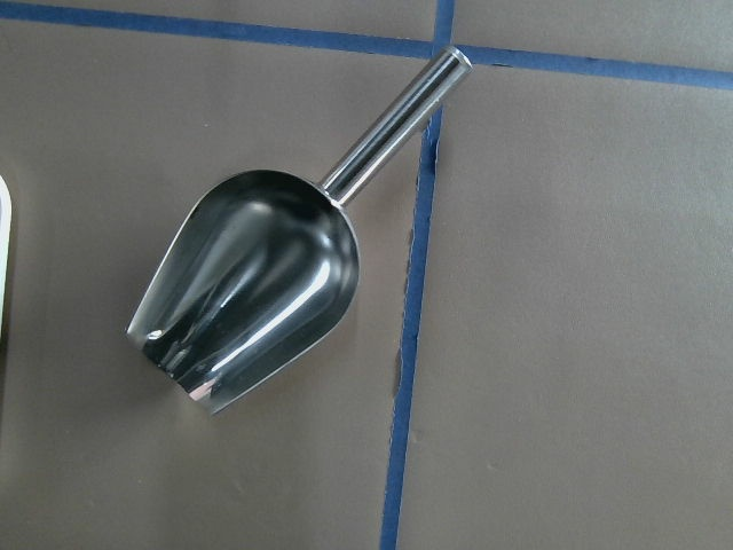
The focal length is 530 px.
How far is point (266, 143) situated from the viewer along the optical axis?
31.3 cm

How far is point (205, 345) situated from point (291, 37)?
0.608ft

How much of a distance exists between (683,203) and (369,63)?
7.96 inches

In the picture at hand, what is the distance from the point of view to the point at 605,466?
0.318m

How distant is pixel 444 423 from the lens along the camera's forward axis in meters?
0.318

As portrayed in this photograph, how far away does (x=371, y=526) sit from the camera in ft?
1.049

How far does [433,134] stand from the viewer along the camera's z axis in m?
0.311

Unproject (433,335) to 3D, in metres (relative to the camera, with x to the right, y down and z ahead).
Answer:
(0.039, 0.037, 0.316)

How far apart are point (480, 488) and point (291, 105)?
0.835ft

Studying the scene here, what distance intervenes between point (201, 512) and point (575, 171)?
0.995 feet

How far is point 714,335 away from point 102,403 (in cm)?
36.9

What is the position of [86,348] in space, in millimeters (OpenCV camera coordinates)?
(-169, 45, 318)

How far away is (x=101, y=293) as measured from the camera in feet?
1.040

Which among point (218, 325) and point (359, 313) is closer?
point (218, 325)

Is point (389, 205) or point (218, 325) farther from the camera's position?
point (389, 205)

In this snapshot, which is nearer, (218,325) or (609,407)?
(218,325)

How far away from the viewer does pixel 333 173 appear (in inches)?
10.63

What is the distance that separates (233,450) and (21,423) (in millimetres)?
130

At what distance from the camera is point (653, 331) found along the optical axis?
315 millimetres

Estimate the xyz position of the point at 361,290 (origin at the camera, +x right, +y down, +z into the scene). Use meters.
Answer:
(-0.004, 0.010, 0.315)

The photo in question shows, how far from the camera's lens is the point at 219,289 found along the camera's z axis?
0.290 meters
